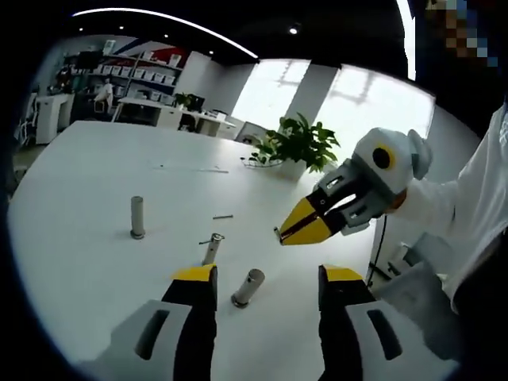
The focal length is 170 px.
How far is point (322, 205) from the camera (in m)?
0.177
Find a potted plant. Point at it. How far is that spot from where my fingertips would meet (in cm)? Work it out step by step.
Where the fingertips would meet: at (270, 272), depth ≈ 11.6 cm
Potted plant: at (302, 146), depth ≈ 83.1 cm
Forward = object depth - fingertip depth = 83.1 - 11.6 = 71.5 cm
Right of the fingertips ≈ 19.0 cm
Down from the fingertips ≈ -30.5 cm
Straight-line distance = √(forward² + right² + down²) = √(71.5² + 19.0² + (-30.5)²) = 80.0 cm
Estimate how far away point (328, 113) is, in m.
2.417
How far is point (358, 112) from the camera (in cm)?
209.8
